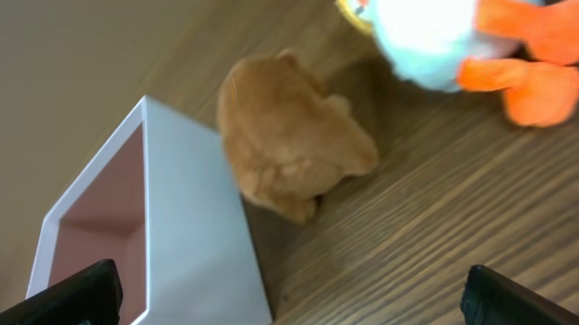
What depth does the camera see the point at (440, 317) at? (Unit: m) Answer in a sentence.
From the lens, the point at (440, 317) is about 0.172m away.
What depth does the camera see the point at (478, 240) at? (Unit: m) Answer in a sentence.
From the lens, the point at (478, 240) is about 0.173m away.
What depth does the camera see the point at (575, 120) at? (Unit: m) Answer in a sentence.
From the lens, the point at (575, 120) is about 0.162m away.
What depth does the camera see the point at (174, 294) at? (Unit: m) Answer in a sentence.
From the lens, the point at (174, 294) is about 0.196m away.
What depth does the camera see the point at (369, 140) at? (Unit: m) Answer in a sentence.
From the lens, the point at (369, 140) is about 0.218m away.
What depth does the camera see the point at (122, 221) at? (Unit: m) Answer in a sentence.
From the lens, the point at (122, 221) is about 0.393m away.
